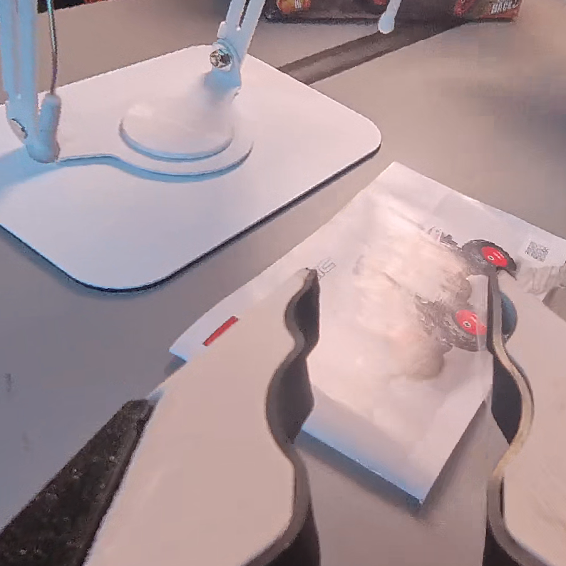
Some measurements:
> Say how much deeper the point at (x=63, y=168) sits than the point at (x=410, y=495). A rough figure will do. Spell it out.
Fourteen centimetres.
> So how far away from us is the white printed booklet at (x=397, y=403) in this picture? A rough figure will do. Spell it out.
Twenty-five centimetres.
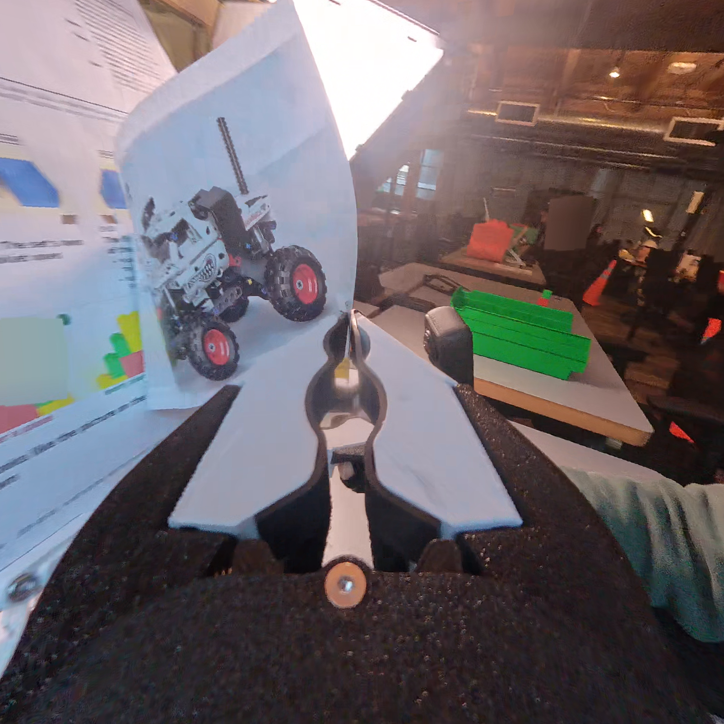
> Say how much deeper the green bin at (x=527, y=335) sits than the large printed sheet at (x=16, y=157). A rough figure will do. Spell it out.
Fifty-seven centimetres.
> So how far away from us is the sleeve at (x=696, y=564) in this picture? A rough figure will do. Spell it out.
Thirty-four centimetres.
